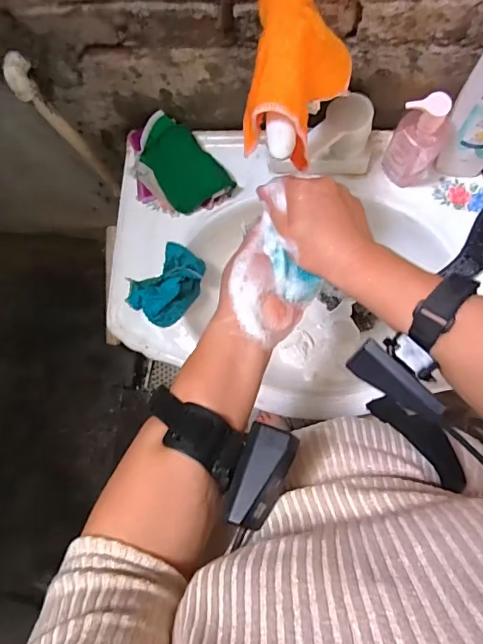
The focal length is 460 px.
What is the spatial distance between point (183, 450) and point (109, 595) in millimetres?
94

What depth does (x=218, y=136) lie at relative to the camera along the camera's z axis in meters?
0.709

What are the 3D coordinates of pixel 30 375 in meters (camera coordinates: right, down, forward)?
(-0.714, 0.182, 1.564)

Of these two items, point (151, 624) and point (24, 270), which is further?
point (24, 270)

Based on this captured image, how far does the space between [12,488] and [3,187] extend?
94.9cm

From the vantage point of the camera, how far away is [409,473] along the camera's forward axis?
363 millimetres

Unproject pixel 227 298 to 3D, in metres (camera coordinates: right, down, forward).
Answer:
(-0.011, -0.019, 0.371)

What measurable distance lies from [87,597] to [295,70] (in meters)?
0.389

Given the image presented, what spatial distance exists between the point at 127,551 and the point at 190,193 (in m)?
0.528

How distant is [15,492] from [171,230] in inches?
48.01

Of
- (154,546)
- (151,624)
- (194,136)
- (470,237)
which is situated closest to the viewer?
(151,624)

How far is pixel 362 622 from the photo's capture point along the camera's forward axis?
18.6 centimetres

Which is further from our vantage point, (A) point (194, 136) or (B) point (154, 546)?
(A) point (194, 136)

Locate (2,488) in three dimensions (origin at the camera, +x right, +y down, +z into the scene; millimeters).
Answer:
(-769, 535, 1483)

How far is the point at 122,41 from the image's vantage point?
22.11 inches

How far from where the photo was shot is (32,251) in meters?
1.595

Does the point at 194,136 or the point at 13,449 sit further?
the point at 13,449

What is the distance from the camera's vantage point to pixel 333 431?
1.377 feet

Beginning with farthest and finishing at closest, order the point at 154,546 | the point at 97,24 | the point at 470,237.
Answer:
the point at 470,237 > the point at 97,24 > the point at 154,546

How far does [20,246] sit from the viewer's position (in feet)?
5.143

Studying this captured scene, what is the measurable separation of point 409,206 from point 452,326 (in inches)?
15.28

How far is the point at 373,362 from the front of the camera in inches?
13.15

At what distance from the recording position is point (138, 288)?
66.8cm
